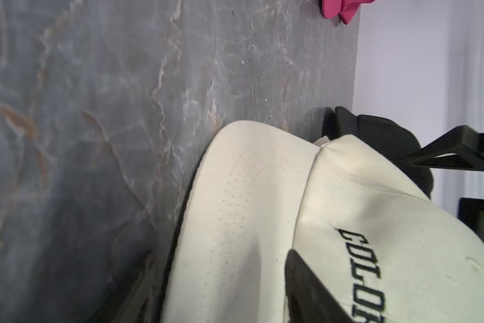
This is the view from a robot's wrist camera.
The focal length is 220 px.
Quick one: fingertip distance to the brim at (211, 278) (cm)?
0.7cm
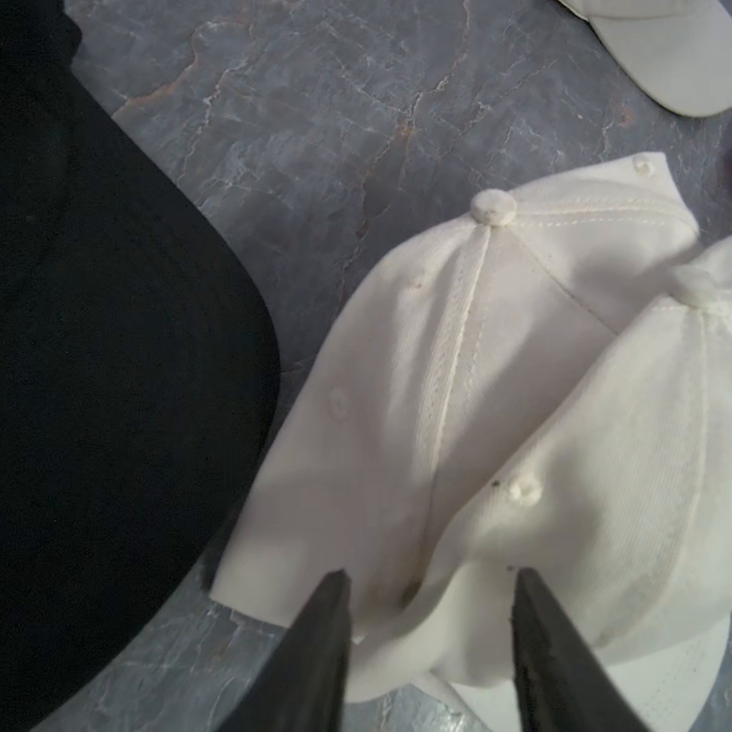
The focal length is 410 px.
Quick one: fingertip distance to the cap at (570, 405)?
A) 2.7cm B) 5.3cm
B) 5.3cm
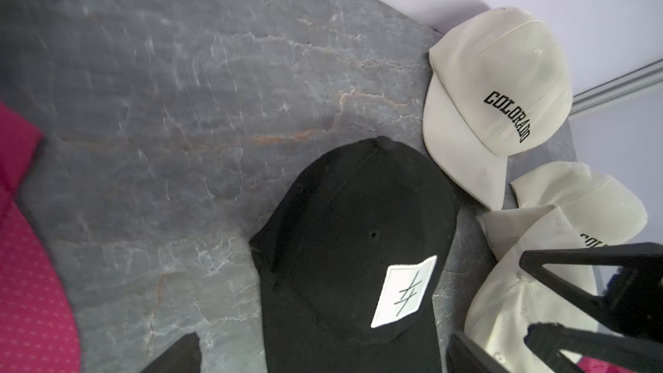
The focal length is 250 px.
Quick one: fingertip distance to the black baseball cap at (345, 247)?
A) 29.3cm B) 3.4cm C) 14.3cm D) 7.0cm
D) 7.0cm
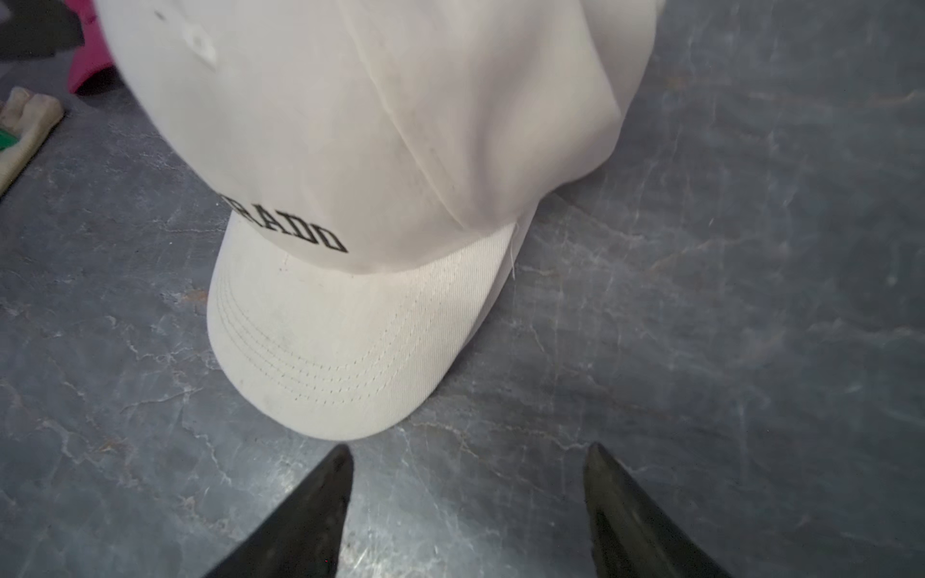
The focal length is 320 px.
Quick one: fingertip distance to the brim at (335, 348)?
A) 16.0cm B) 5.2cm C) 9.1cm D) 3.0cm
C) 9.1cm
